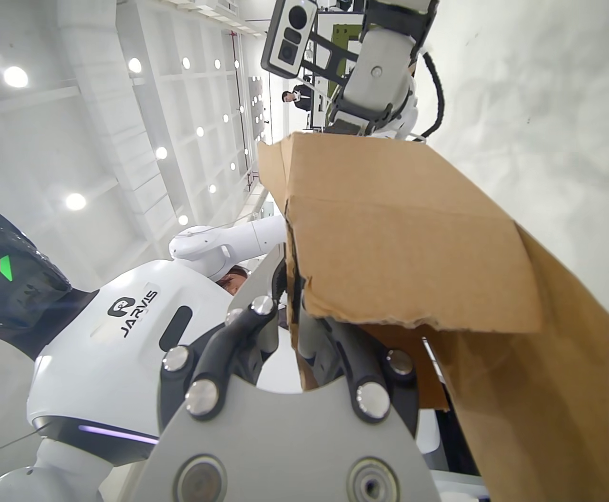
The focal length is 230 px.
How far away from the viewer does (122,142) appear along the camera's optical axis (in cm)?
402.8

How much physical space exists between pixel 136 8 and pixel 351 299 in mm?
6274

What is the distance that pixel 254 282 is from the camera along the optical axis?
0.100m

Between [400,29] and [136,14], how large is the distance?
614.5cm

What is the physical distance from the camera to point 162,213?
4.958 metres

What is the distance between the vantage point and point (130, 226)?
4495 millimetres

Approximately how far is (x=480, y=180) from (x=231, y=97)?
8.262m

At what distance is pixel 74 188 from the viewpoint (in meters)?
3.608

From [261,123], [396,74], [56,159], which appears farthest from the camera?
[261,123]

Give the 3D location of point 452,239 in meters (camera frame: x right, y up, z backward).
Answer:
(0.052, 0.001, -0.073)

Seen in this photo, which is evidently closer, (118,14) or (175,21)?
(118,14)

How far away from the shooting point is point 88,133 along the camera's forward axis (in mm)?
3726

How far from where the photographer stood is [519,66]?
7.99 inches

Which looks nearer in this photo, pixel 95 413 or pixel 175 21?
pixel 95 413

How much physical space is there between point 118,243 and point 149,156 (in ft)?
6.188

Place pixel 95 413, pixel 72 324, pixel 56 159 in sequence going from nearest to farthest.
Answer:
1. pixel 95 413
2. pixel 72 324
3. pixel 56 159

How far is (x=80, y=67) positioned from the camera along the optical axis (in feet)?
10.843

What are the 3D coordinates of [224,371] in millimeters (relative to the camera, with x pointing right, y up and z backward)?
(-21, -37, -63)

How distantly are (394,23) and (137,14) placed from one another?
612.4cm

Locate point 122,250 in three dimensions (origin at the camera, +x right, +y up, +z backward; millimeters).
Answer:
(-3463, -159, -4389)

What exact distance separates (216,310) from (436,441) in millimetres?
424

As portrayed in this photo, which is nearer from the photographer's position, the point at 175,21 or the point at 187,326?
the point at 187,326

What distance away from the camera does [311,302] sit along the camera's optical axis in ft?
0.212
